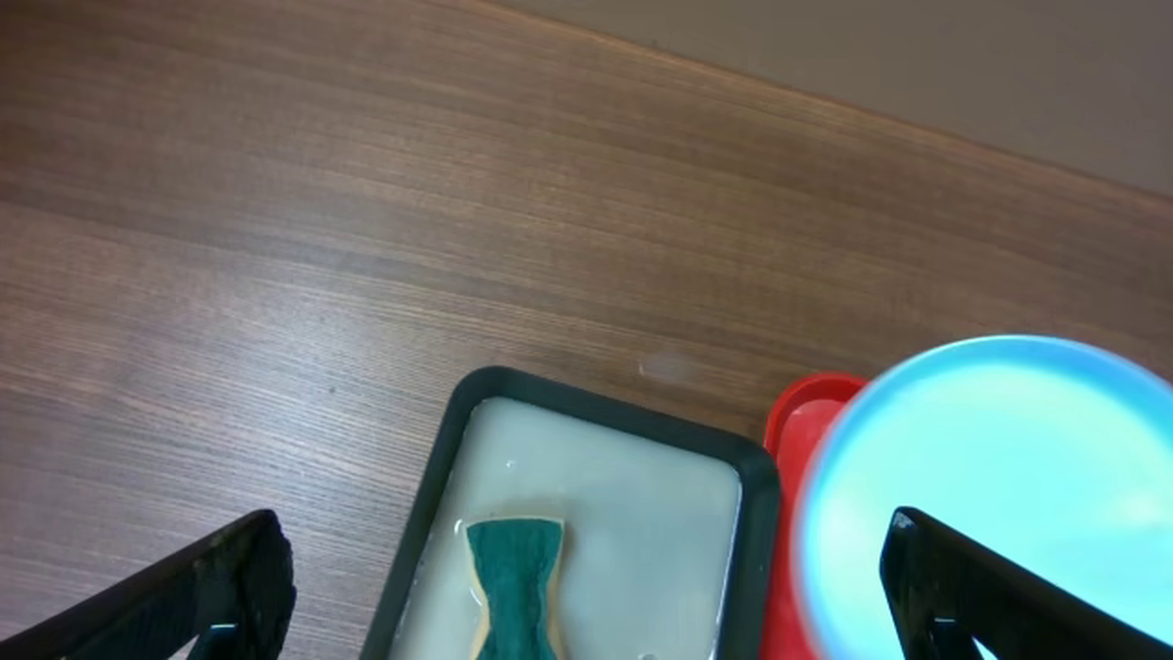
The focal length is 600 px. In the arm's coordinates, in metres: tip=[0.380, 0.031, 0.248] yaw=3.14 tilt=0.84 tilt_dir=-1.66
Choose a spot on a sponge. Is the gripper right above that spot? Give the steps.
Sponge: at (515, 543)
Where the gripper would land: (539, 559)
Offset right in the image ≈ -0.012 m
Offset up in the image ≈ 0.008 m
Image right, in the arm's axes = (cos(yaw), sin(yaw)) = (cos(3.14), sin(3.14)) = (-1.000, 0.002)
Image up, in the arm's axes = (-sin(yaw), cos(yaw)) = (-0.002, -1.000)
Move = offset right × image right + offset up × image up = -0.012 × (-1.000, 0.002) + 0.008 × (-0.002, -1.000) = (0.012, -0.008) m
Target = tip + move = (0.380, 0.031) + (0.012, -0.008) = (0.392, 0.023) m
Distance to move = √(0.012² + (-0.008)²) = 0.014 m
Lined up (within 0.02 m)? 0.014 < 0.02, so yes
